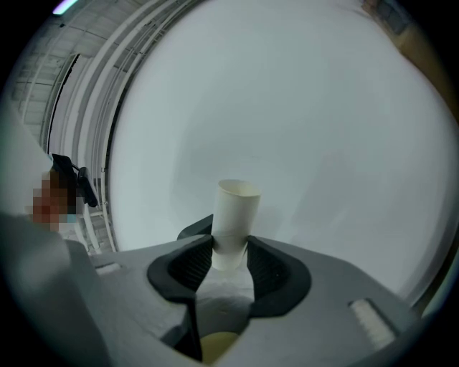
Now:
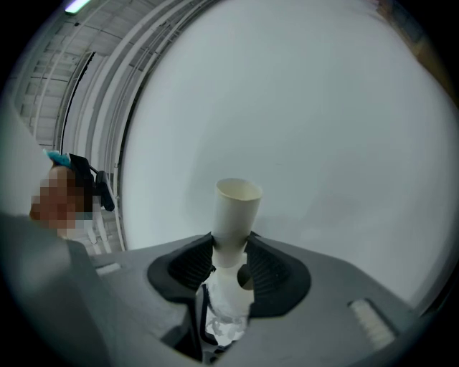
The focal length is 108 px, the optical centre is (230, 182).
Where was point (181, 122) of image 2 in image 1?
[165, 115]
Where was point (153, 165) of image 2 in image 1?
[139, 162]
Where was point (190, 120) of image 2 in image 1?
[173, 111]
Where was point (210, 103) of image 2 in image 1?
[193, 93]
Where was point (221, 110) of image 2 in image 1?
[203, 98]
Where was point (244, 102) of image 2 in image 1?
[225, 89]
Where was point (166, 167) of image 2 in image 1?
[151, 161]
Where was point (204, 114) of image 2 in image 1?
[187, 104]
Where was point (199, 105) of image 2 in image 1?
[182, 96]
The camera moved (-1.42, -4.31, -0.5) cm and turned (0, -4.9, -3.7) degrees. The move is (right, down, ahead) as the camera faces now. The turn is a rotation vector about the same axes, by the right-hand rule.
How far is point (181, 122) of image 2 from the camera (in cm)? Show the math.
Match in image 1: (165, 115)
Lens distortion: too large to triangulate
Depth ≈ 36.3 cm
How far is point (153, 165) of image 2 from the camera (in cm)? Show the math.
Match in image 1: (139, 162)
Lens distortion: too large to triangulate
Depth ≈ 47.0 cm
